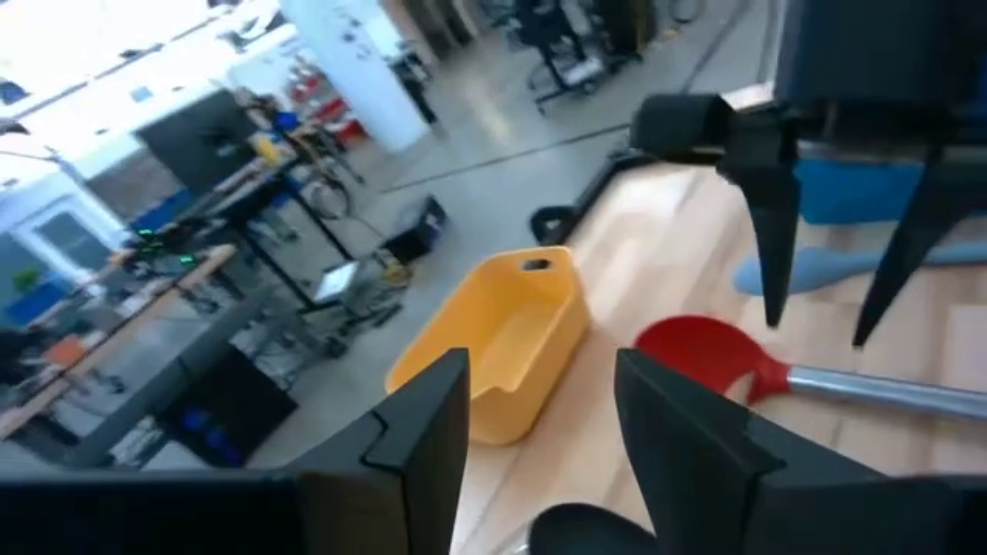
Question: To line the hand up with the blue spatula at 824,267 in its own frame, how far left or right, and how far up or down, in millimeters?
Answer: It's 256 mm to the right and 72 mm down.

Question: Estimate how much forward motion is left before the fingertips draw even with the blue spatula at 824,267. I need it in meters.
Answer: 0.289 m ahead.

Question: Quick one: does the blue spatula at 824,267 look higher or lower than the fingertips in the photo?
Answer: The blue spatula at 824,267 is higher in the photo.

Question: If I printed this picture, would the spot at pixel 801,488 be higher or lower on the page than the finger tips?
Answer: The spot at pixel 801,488 is lower in the picture.

